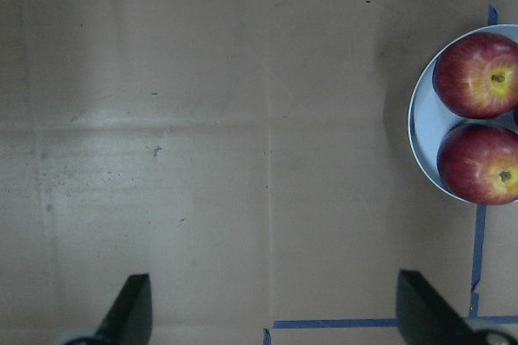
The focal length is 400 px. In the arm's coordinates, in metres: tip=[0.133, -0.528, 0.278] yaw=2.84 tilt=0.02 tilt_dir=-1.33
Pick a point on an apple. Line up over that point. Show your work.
Apple: pixel (476, 69)
Going straight down, the gripper lands at: (258, 170)
Gap right in the image ≈ 0.187 m
Gap up in the image ≈ 0.096 m
Image right, in the arm's axes = (cos(yaw), sin(yaw)) = (cos(2.84), sin(2.84)) = (-0.955, 0.297)
Image up, in the arm's axes = (-sin(yaw), cos(yaw)) = (-0.297, -0.955)
Move = gap right × image right + gap up × image up = 0.187 × (-0.955, 0.297) + 0.096 × (-0.297, -0.955) = (-0.207, -0.036) m
Goal = tip + move = (0.133, -0.528) + (-0.207, -0.036) = (-0.074, -0.564) m
Distance to move = √((-0.207)² + (-0.036)²) = 0.210 m
Lined up before moving (within 0.02 m)? 0.210 ≥ 0.02, so no
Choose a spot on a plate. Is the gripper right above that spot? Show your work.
Plate: pixel (429, 118)
Going straight down, the gripper lands at: (258, 170)
Gap right in the image ≈ 0.176 m
Gap up in the image ≈ 0.051 m
Image right, in the arm's axes = (cos(yaw), sin(yaw)) = (cos(2.84), sin(2.84)) = (-0.955, 0.297)
Image up, in the arm's axes = (-sin(yaw), cos(yaw)) = (-0.297, -0.955)
Move = gap right × image right + gap up × image up = 0.176 × (-0.955, 0.297) + 0.051 × (-0.297, -0.955) = (-0.183, 0.004) m
Goal = tip + move = (0.133, -0.528) + (-0.183, 0.004) = (-0.050, -0.524) m
Distance to move = √((-0.183)² + 0.004²) = 0.183 m
Lined up (within 0.02 m)? 0.183 ≥ 0.02, so no
